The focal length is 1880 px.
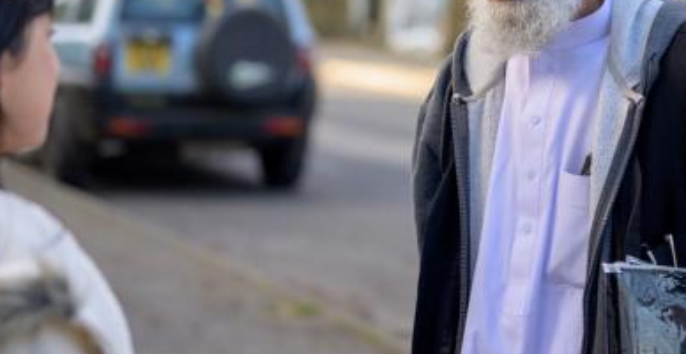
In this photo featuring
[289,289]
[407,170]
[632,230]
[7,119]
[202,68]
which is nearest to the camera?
[7,119]

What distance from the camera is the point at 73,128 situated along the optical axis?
548 inches

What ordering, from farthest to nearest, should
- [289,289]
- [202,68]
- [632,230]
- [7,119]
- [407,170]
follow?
[407,170], [202,68], [289,289], [632,230], [7,119]

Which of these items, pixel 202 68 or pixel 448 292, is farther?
pixel 202 68

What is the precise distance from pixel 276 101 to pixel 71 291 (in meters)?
12.1

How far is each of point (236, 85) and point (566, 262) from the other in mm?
10877

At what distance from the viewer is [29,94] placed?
213 centimetres

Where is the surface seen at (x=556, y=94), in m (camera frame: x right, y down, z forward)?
(0.35, -0.13, 3.07)

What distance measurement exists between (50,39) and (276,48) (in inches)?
460

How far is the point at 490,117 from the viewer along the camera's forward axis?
317 centimetres

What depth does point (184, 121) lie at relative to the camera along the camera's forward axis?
13.8 m

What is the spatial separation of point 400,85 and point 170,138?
18186 mm

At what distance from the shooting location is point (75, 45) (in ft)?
45.9

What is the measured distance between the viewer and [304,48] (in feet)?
46.4

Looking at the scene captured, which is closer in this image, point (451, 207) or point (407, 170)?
point (451, 207)

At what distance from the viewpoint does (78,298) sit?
200 centimetres

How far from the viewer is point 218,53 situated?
13572 mm

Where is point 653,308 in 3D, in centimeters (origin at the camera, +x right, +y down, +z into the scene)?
(46, 19, 275)

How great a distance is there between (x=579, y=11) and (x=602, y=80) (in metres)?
0.15

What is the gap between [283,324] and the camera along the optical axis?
8.27 m

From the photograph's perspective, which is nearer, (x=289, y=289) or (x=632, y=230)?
(x=632, y=230)

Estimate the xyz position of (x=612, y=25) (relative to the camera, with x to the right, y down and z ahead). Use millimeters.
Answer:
(434, -243, 3013)

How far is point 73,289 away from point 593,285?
3.57ft
